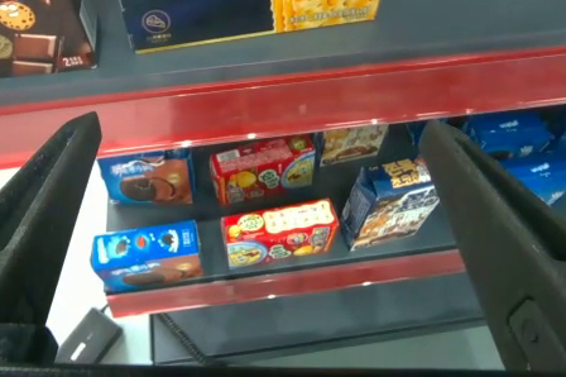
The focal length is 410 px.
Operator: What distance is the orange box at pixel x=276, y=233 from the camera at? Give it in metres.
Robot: Looks like 0.502 metres.
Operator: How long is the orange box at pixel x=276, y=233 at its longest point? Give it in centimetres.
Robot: It measures roughly 14.0 centimetres.
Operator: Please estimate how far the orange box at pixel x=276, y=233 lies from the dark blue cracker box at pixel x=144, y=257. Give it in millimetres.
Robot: Looks like 160 millimetres.
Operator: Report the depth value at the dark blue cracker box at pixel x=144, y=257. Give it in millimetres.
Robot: Somewhere near 486 millimetres.
